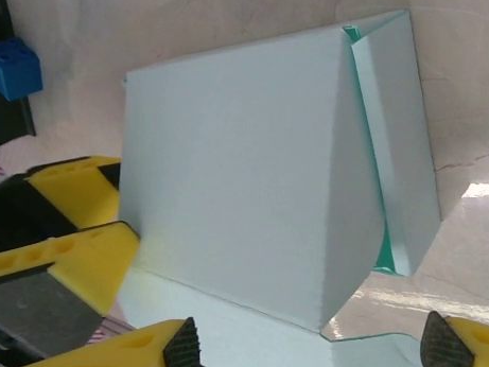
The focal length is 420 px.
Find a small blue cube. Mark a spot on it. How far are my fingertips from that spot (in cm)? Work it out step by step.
Where the fingertips would meet: at (311, 340), depth ≈ 9.3 cm
Small blue cube: at (11, 64), depth ≈ 35.4 cm
Forward = object depth - fingertip depth = 35.4 - 9.3 = 26.1 cm
Right of the fingertips ≈ -25.3 cm
Down from the fingertips ≈ -13.7 cm
Straight-line distance = sqrt(forward^2 + right^2 + down^2) = sqrt(26.1^2 + (-25.3)^2 + (-13.7)^2) = 38.8 cm
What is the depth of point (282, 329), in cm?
14.4
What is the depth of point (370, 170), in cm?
15.1
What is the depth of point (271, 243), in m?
0.150
